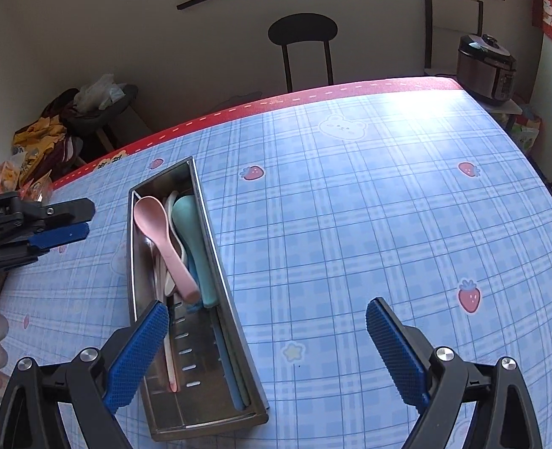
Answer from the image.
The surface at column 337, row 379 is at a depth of 173 mm.
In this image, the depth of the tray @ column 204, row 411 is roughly 175 mm.
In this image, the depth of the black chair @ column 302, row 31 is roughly 727 mm.
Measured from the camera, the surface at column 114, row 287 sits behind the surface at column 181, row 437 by 138 mm.
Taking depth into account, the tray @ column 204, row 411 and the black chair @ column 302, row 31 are 1015 mm apart.
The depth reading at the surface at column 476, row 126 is 282 mm.
